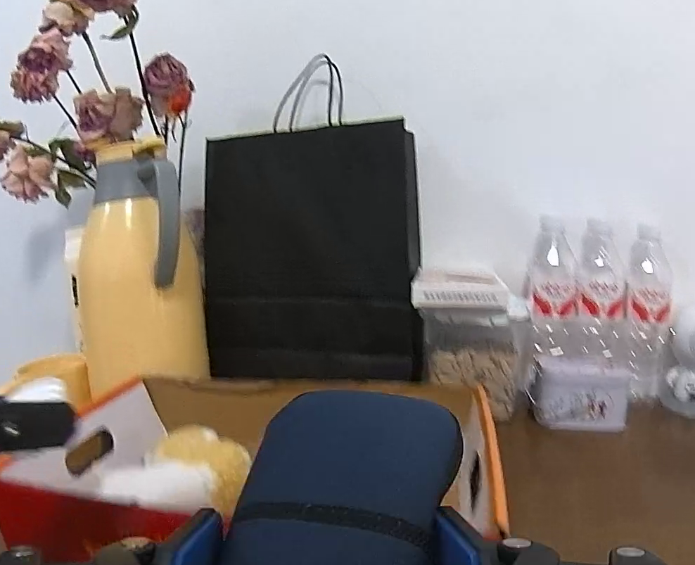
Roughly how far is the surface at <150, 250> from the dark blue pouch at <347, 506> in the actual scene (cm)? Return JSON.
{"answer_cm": 43.2}

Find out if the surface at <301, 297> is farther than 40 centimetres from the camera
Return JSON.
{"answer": true}

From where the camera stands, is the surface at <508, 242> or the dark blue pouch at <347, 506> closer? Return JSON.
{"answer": "dark blue pouch at <347, 506>"}

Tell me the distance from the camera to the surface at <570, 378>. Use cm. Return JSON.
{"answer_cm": 50.8}

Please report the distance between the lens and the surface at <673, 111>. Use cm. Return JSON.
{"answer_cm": 56.8}

